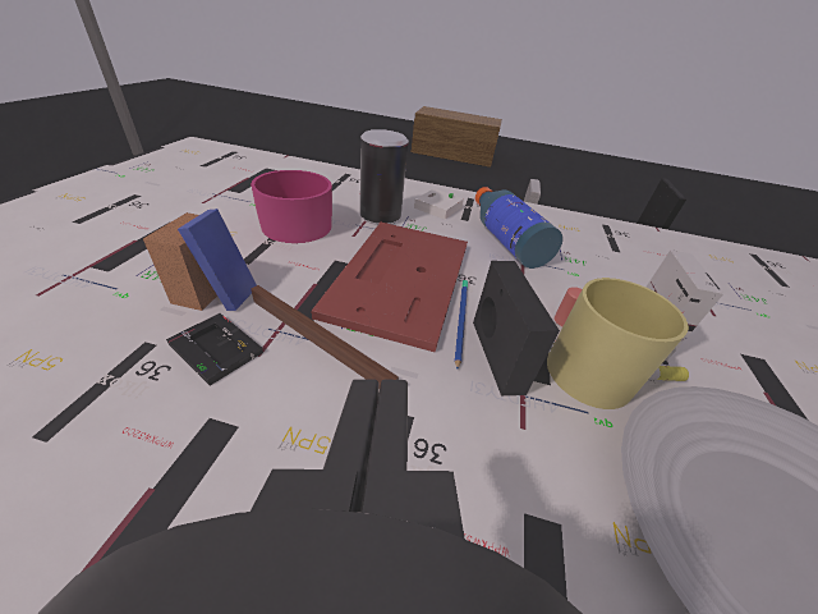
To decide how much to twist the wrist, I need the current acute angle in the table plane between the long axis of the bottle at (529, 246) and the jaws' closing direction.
71°

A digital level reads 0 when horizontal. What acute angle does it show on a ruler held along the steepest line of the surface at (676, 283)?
90°

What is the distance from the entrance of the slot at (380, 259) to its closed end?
6 mm

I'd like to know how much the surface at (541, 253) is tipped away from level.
90°

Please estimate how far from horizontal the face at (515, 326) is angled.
90°

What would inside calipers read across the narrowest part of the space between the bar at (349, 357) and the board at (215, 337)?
37 mm

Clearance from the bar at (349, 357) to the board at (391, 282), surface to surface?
14 mm

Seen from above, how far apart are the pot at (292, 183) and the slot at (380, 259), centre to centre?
155 mm

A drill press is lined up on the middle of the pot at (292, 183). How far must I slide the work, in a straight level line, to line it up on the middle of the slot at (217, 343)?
248 mm

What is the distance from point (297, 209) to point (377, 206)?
124 mm

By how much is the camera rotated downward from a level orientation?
40°

